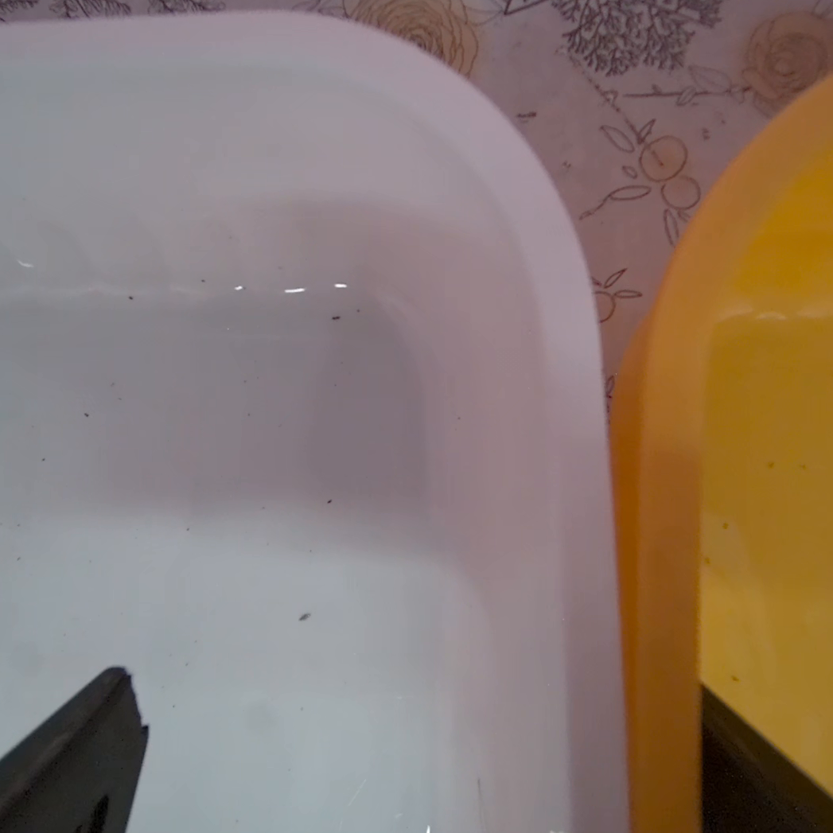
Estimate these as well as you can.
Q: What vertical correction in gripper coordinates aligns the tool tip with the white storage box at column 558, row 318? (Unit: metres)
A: Up: 0.062 meters.
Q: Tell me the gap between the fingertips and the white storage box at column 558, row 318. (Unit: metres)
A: About 0.066 meters.
